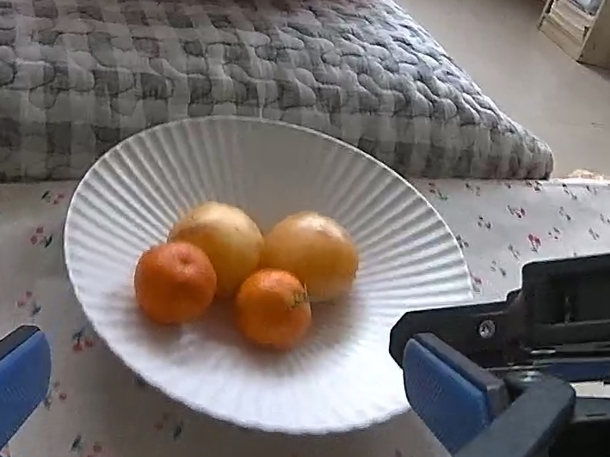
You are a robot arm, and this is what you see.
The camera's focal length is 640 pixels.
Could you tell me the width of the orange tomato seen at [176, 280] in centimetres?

3.7cm

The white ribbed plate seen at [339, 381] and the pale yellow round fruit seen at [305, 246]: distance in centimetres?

7.3cm

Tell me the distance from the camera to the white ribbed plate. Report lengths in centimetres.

28.1cm

